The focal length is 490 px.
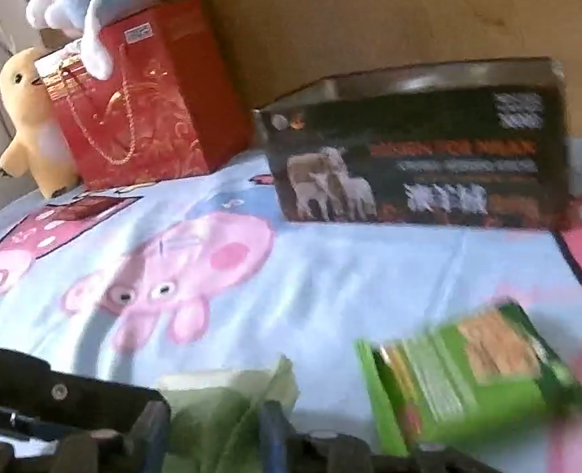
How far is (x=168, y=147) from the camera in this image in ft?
1.713

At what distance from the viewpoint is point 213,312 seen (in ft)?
0.859

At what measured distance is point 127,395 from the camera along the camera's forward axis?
0.461 ft

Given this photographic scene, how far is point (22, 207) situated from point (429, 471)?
26.71 inches

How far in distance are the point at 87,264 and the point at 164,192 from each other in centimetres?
14.0

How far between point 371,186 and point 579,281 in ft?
0.447

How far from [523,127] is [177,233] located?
0.260 meters

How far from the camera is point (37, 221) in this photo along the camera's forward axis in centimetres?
54.0

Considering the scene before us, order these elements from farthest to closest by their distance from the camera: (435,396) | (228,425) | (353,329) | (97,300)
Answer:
(97,300), (353,329), (435,396), (228,425)

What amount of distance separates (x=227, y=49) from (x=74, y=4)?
18.2 centimetres

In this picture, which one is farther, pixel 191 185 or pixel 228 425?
pixel 191 185

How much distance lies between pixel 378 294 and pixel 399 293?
11 mm

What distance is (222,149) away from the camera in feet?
1.772

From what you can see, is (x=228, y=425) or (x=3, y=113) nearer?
(x=228, y=425)

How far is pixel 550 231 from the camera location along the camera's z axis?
25.0cm

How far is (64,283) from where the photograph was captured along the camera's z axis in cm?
35.1

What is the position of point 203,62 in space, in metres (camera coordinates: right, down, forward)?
(-0.089, -0.191, 0.514)

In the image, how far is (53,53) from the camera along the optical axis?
0.513m

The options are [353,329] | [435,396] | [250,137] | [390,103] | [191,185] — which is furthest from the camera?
[250,137]

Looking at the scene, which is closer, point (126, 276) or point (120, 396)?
point (120, 396)

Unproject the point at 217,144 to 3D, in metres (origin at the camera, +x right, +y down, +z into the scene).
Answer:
(-0.079, -0.101, 0.534)

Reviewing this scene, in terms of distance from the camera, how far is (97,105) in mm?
521

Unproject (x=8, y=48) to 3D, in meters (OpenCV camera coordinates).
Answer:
(-0.468, -0.342, 0.715)
